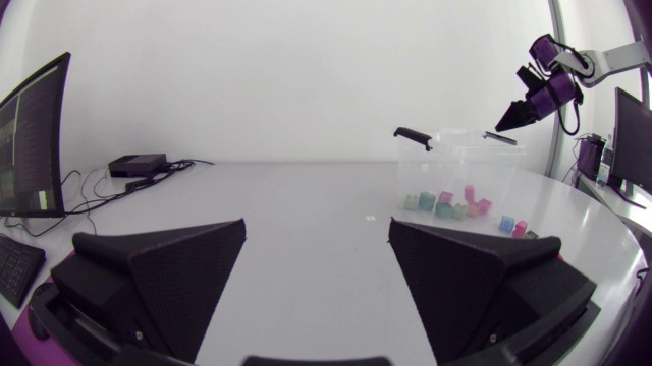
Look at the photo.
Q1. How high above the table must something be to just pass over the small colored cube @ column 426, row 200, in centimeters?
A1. 5.9 cm

